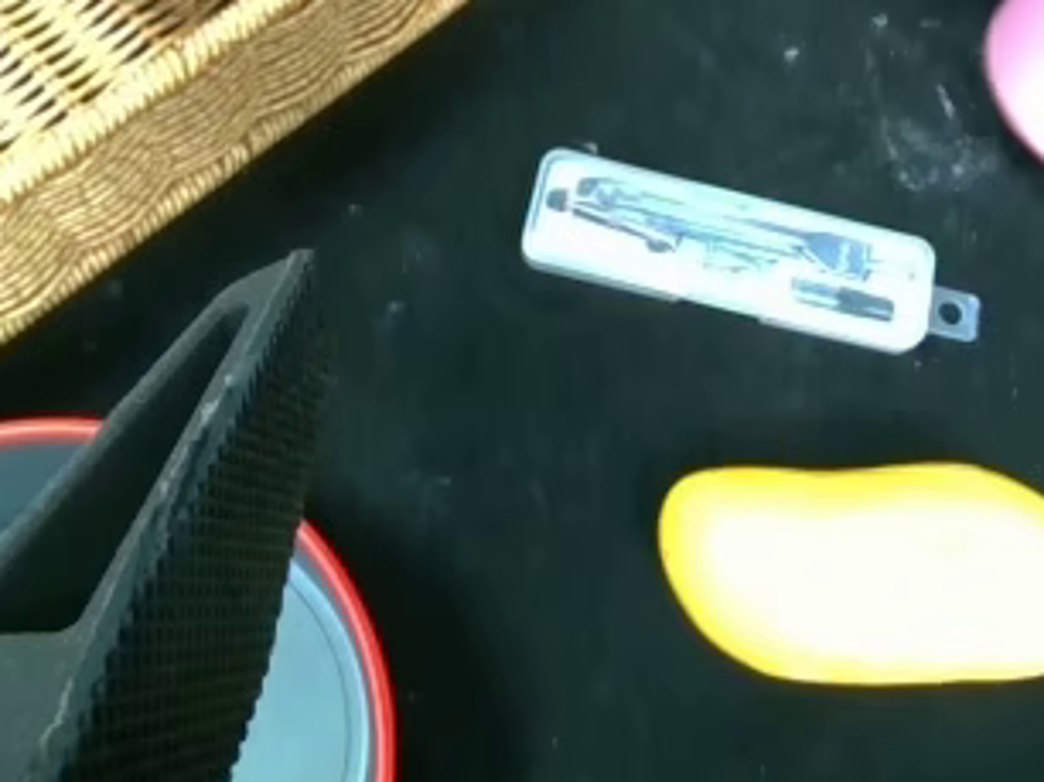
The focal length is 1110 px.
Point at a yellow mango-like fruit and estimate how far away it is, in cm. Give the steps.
Location: (878, 575)
Edges: (878, 469), (882, 685)
Span in the image = sqrt((882 - 878)^2 + (685 - 469)^2) = 216 px
Actual span ≈ 5.5 cm
Depth = focal length * actual span / span in the image = 1110 * 5.5 / 216 = 28.3 cm
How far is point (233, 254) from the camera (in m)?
0.319
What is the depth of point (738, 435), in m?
0.328
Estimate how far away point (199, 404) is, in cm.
9.1
